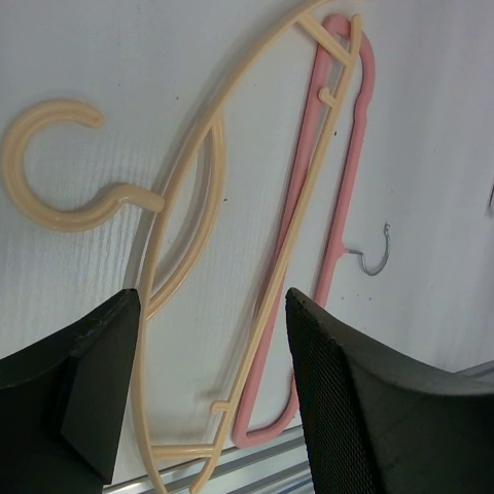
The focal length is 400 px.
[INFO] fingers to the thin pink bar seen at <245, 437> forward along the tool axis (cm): 1.0
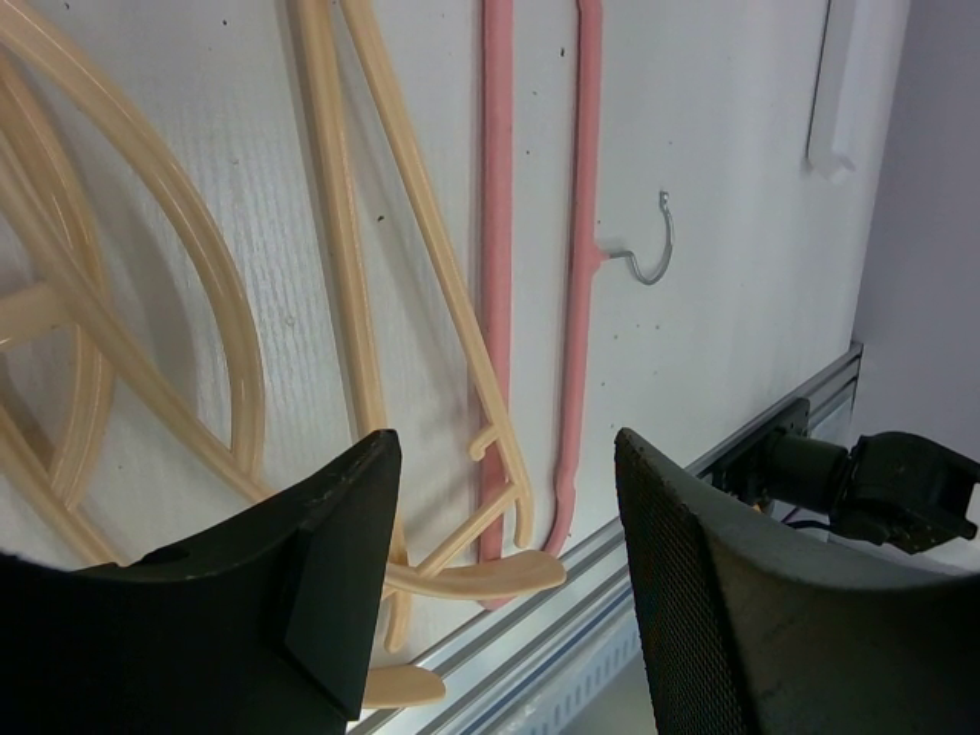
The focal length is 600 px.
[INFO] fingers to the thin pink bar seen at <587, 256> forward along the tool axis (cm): 14.8
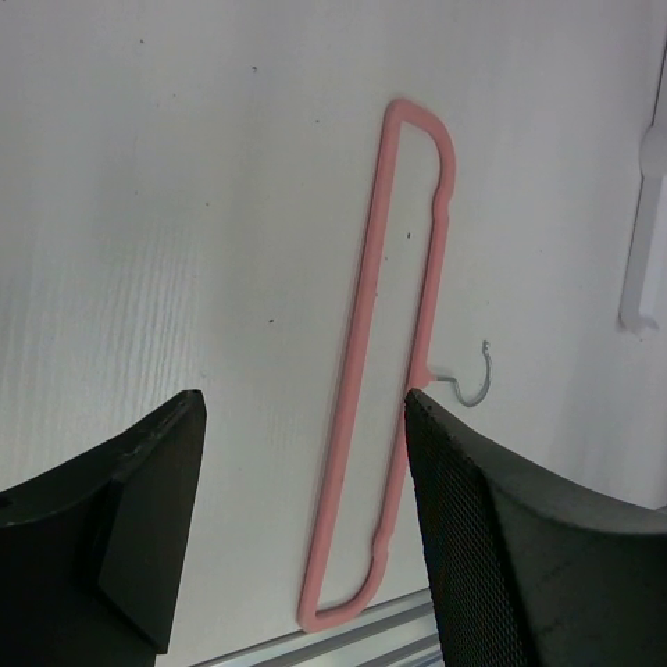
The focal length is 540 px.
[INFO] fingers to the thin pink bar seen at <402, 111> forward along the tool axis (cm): 24.1
